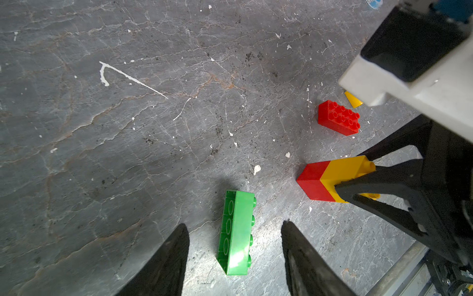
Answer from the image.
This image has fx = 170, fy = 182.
I'm curious how long the wider red studded brick at pixel column 337, row 117 is. I need it in inches. Digits only. -> 2.8
The long green lego brick at pixel column 234, row 258 — depth (inches)? Digits only. -> 5.5
How far away from the viewer does the wider red studded brick at pixel column 337, row 117 sit (inches)? Digits only. -> 9.8
